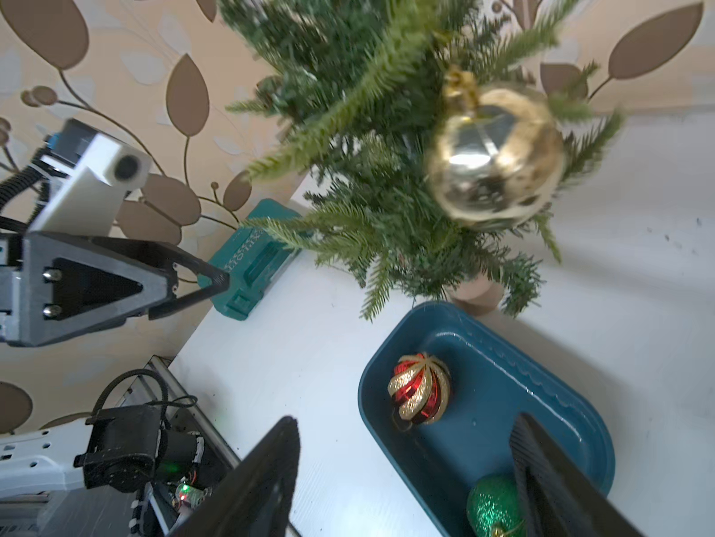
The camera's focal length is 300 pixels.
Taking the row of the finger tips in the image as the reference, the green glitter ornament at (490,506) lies below it.
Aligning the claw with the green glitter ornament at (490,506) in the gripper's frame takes 9cm to the right and 23cm down.
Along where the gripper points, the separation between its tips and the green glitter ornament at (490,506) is 10cm.
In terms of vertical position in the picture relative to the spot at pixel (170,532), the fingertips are further up.
